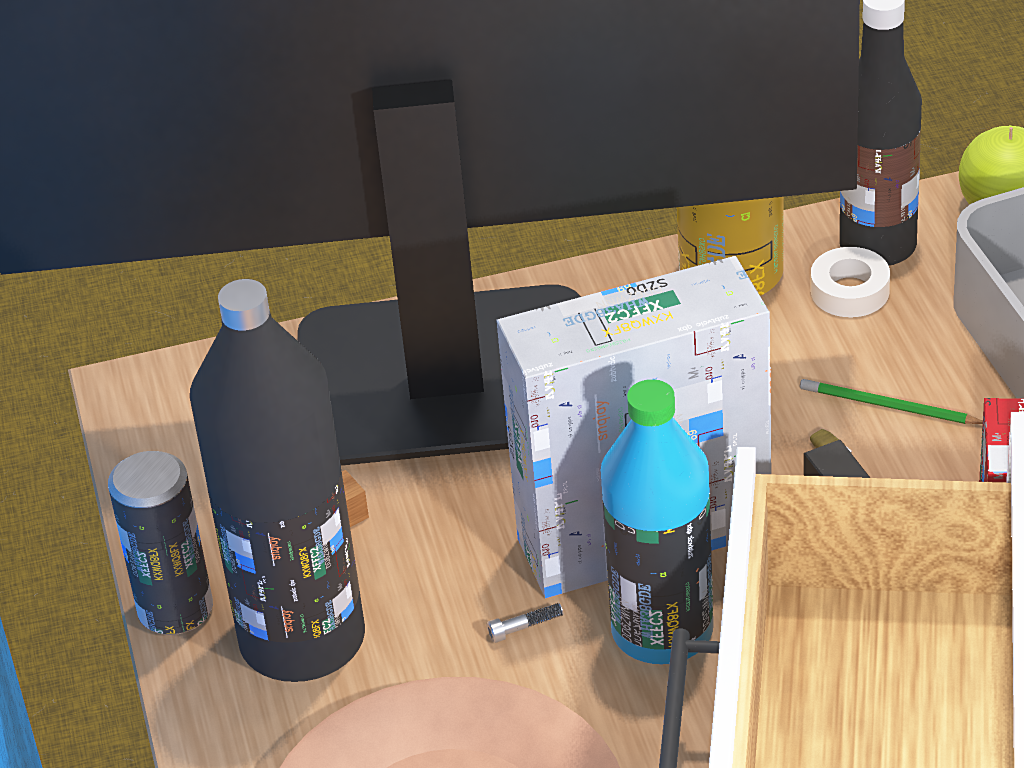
Relative to the camera, the bolt at column 521, row 622 sits at a depth of 198 cm.
Relative to the camera, the monitor at column 405, row 153 sits at a depth of 199 cm.
The z-distance from the camera to the bottle at column 656, row 529 is 187 cm.
A straight line from the monitor at column 405, row 153 to the bottle at column 656, row 529 would be 33 cm long.
From the lens, the spot at pixel column 25, row 231 is about 205 cm away.
The spot at pixel column 956, row 491 is at a depth of 190 cm.
The estimated depth of the spot at pixel column 87, row 60 from the camera is 195 cm.
